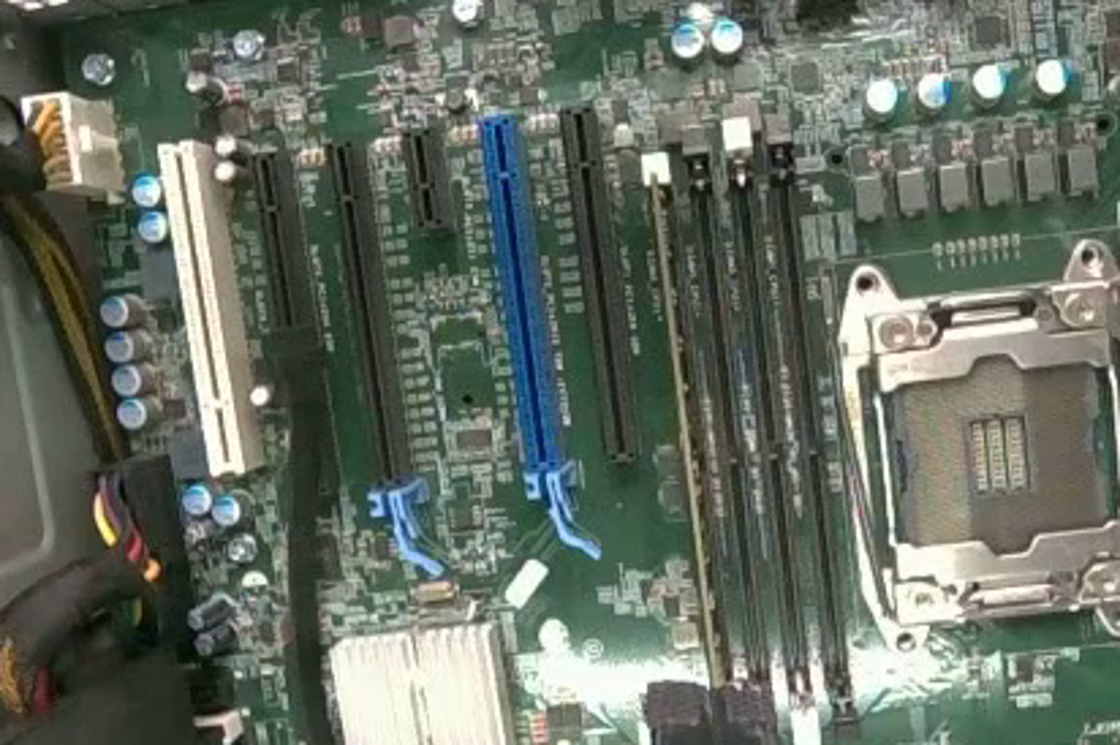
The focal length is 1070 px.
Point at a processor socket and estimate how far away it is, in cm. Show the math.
Pixel: (1001, 466)
Endpoints: (985, 290), (1014, 615)
Size in the image = sqrt((1014 - 985)^2 + (615 - 290)^2) = 326 px
Physical size ≈ 8.5 cm
Depth = focal length * physical size / size in the image = 1070 * 8.5 / 326 = 27.9 cm
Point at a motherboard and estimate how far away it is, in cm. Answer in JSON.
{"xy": [765, 371], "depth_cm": 27.7}
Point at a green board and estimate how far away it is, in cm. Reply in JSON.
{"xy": [1072, 719], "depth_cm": 28.5}
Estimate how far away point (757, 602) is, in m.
0.284
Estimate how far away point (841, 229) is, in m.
0.276
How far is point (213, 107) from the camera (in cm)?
28.3
